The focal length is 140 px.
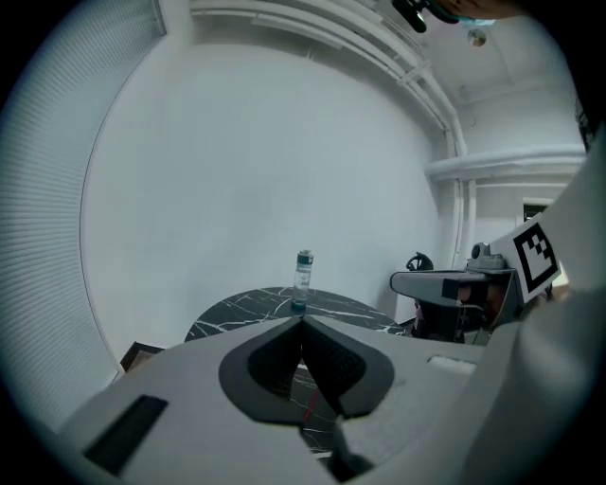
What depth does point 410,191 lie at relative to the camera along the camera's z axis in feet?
4.130

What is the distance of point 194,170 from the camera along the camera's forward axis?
63.7 cm

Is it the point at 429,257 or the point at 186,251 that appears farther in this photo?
the point at 429,257

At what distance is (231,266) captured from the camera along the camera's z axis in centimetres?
78.8

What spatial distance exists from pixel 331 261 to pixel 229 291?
0.723m

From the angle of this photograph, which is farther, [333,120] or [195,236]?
[333,120]

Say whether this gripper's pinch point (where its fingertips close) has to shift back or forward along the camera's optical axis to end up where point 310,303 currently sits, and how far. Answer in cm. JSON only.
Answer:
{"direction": "forward", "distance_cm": 56.2}

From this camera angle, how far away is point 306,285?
605mm

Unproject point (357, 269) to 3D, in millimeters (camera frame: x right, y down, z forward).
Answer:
(459, 214, 1142)

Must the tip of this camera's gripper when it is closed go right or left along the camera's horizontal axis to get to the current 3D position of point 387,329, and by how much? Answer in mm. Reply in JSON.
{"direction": "right", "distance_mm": 347}

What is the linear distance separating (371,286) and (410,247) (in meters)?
0.655

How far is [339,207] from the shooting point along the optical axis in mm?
1000

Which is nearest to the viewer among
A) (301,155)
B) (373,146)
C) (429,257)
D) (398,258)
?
(301,155)

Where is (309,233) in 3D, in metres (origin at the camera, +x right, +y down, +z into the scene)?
(0.045, -0.070, 0.946)

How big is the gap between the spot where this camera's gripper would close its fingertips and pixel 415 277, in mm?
118

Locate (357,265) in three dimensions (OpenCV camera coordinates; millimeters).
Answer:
(456, 181, 1137)

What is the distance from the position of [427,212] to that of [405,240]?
574 millimetres

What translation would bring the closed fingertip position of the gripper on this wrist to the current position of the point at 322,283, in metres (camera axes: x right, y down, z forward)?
(0.141, 0.244, 0.929)

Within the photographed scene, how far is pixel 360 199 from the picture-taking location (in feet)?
3.460

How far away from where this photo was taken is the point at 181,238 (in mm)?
655

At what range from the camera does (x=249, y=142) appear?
0.725 metres

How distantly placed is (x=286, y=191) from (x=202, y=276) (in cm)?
71.4

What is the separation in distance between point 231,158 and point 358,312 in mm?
1069

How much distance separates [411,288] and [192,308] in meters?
1.038

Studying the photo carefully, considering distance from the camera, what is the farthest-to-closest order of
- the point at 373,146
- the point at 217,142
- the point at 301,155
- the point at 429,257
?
the point at 429,257, the point at 373,146, the point at 301,155, the point at 217,142

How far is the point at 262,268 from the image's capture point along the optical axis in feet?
2.830

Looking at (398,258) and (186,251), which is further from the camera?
(398,258)
